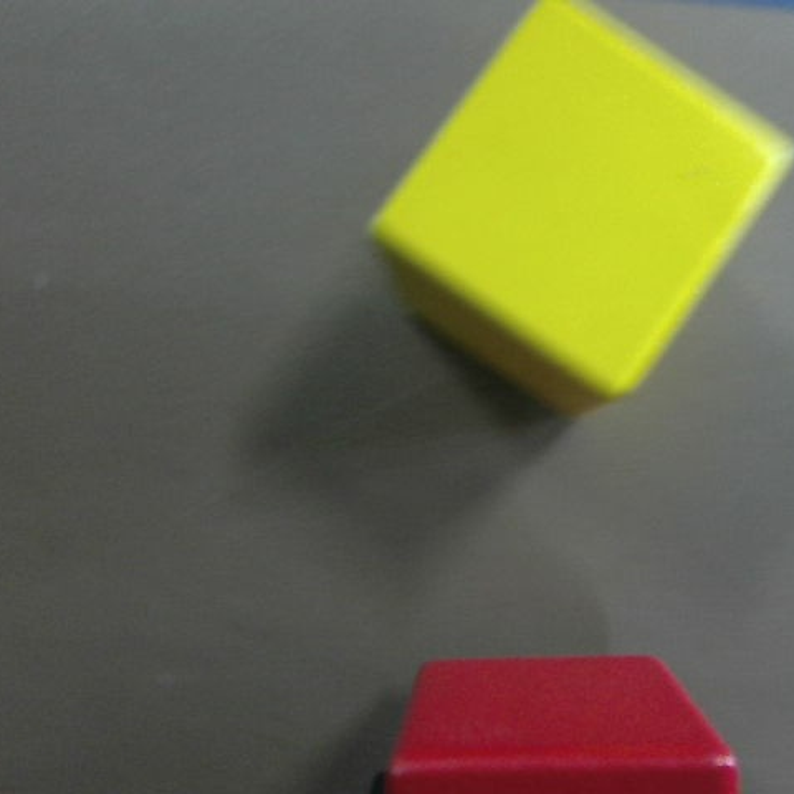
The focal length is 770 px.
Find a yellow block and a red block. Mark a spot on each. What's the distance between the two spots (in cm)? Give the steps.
Yellow block: at (584, 199), depth: about 12.1 cm
Red block: at (558, 720), depth: about 11.9 cm
Gap in the image plane: about 8.1 cm
Depth gap = 12.1 - 11.9 = 0.2 cm
Straight-line distance = sqrt(gap in the image plane^2 + depth gap^2) = sqrt(8.1^2 + 0.2^2) = 8.1 cm
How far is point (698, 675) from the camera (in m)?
0.166
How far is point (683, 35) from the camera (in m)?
0.175
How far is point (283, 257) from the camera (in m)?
0.170
